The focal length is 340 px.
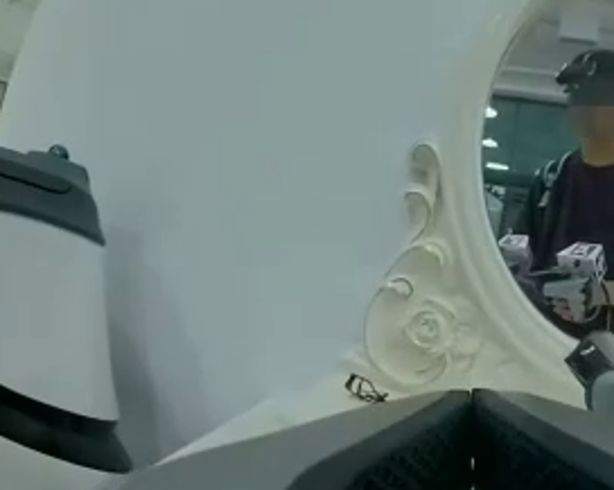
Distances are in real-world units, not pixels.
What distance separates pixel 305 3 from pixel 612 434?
688 mm

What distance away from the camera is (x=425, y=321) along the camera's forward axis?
1.275 feet

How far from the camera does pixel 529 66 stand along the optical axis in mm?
368

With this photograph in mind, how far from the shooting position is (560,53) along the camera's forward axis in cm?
34.6

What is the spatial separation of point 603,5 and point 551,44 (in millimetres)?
117

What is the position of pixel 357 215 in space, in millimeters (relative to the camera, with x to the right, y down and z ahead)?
(69, -41, 490)

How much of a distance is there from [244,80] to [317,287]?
38.5cm

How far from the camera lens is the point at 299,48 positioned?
21.72 inches

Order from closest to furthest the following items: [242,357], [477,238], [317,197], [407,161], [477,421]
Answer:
[477,421] → [477,238] → [407,161] → [317,197] → [242,357]

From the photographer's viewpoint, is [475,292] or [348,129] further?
[348,129]

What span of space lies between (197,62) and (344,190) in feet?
1.461

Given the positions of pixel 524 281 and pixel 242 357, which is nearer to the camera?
pixel 524 281

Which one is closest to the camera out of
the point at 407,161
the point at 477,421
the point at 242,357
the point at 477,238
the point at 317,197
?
the point at 477,421

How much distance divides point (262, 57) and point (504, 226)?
0.501m

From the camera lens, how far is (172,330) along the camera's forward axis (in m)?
0.706

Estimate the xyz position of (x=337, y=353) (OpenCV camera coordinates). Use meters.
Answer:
(0.038, 0.158, 0.508)

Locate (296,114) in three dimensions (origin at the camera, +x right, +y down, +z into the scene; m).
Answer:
(-0.024, -0.204, 0.548)

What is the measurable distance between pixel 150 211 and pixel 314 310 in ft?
1.392

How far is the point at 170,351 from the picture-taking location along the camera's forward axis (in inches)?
28.06

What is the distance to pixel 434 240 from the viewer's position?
398mm

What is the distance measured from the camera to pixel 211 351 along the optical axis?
649 mm

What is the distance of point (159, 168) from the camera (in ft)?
2.394

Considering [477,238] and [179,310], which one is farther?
[179,310]
